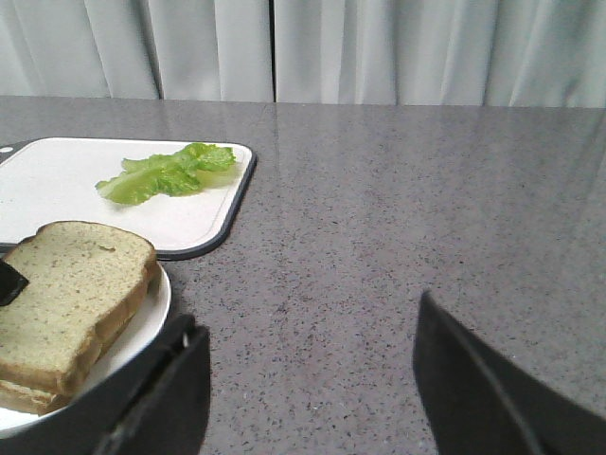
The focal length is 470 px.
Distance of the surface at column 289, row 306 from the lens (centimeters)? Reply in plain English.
The camera is 37.3 centimetres from the surface at column 289, row 306.
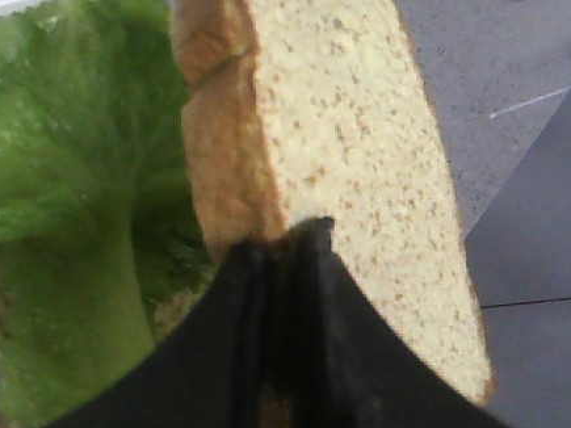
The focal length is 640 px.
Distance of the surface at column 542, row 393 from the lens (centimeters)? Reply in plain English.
The camera is 116.3 centimetres from the surface at column 542, row 393.
